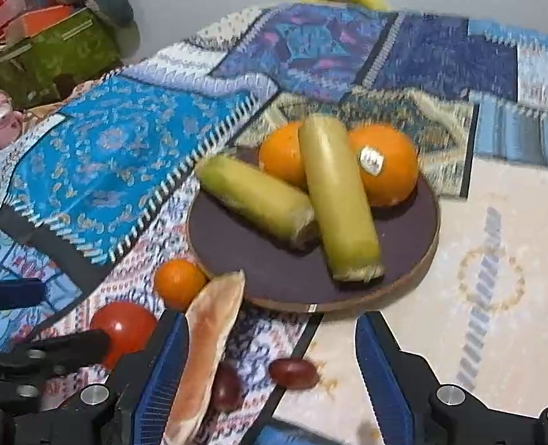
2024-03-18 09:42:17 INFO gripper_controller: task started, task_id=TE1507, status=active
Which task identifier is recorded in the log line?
TE1507
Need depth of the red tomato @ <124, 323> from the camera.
Approx. 211 mm.
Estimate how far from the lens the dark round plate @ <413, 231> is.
Approx. 265 mm.
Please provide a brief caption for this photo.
Gripper above assorted produce on patterned fabric
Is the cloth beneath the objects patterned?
Yes, it is patterned.
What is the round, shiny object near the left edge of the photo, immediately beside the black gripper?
It appears to be a red tomato.
